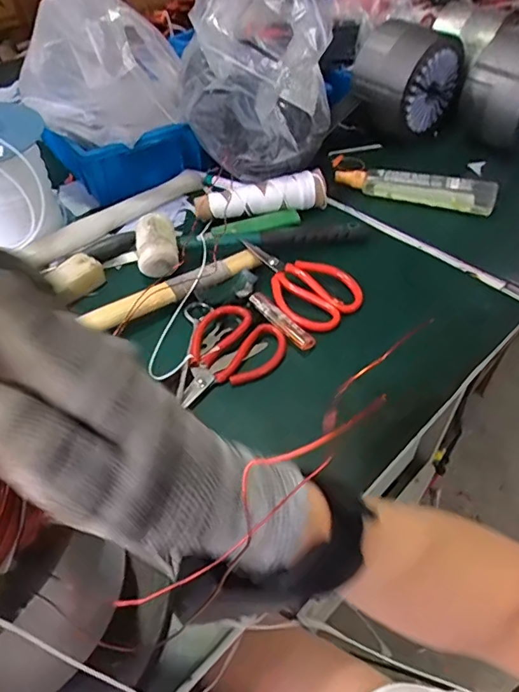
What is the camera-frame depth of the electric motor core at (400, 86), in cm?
80.6
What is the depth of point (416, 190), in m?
0.691
